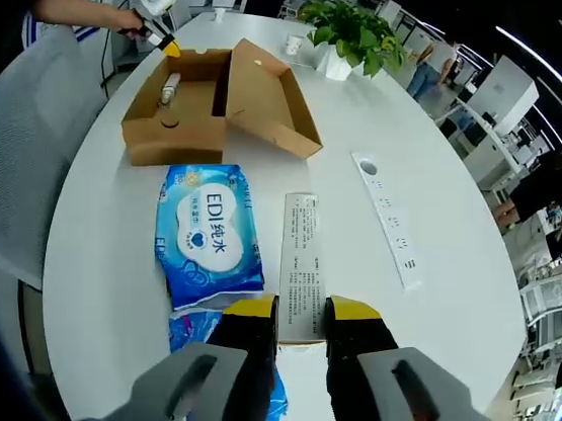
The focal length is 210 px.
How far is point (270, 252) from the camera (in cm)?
26.6
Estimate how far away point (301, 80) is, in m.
0.583
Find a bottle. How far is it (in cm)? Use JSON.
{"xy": [171, 82], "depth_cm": 35.5}
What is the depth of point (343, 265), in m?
0.288
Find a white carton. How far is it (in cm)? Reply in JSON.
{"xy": [302, 291], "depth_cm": 11.3}
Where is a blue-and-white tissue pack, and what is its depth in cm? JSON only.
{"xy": [208, 254], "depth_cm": 20.5}
